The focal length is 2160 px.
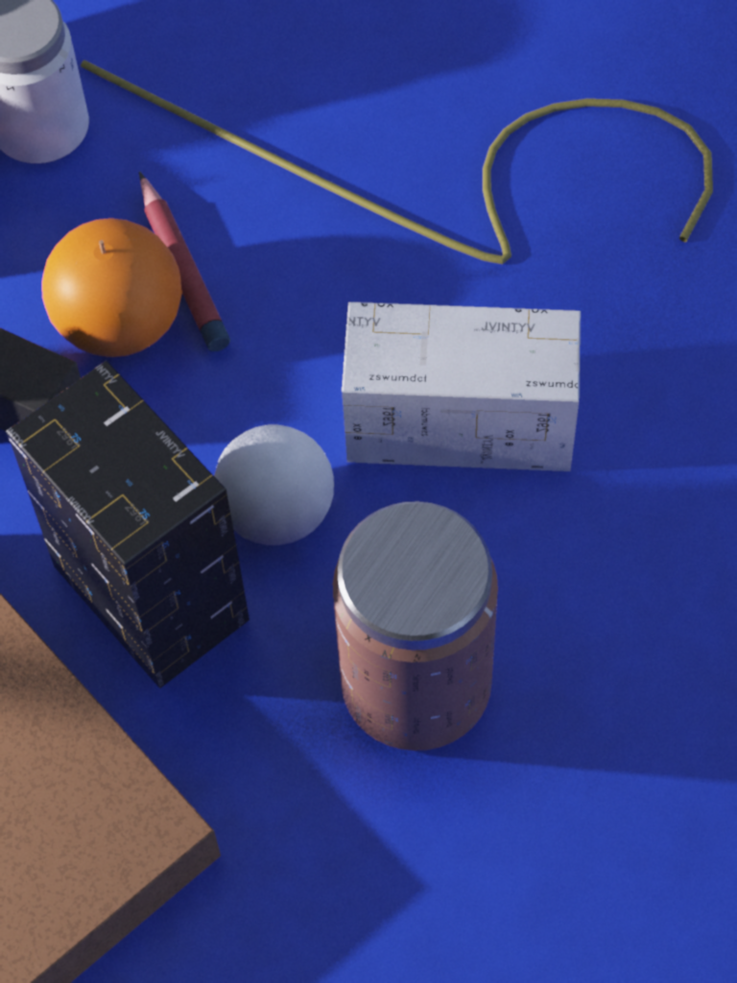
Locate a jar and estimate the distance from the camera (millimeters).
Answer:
[416, 625], 1032 millimeters

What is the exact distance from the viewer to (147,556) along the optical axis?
1.049 m

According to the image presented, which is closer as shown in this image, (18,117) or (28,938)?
(28,938)

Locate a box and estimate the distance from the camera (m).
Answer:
(132, 521), 1.048 m

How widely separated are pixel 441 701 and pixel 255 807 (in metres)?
0.125

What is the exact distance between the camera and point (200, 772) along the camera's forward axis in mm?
1154

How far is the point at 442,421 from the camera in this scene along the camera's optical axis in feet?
3.906

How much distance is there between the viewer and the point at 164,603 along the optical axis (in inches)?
43.37

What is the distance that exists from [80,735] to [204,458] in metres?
0.198

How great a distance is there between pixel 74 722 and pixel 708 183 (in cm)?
51.2

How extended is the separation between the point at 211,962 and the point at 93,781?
0.110m

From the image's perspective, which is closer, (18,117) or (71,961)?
(71,961)

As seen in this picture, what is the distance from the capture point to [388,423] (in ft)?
3.924

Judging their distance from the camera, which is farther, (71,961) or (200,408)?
(200,408)

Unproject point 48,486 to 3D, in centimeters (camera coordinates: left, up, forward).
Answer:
(15.9, 0.3, 107.3)

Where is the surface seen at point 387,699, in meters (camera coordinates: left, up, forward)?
(-0.009, -0.105, 1.094)

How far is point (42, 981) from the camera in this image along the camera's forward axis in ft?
3.512

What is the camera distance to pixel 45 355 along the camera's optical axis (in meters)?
1.223

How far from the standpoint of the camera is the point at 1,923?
3.527 ft
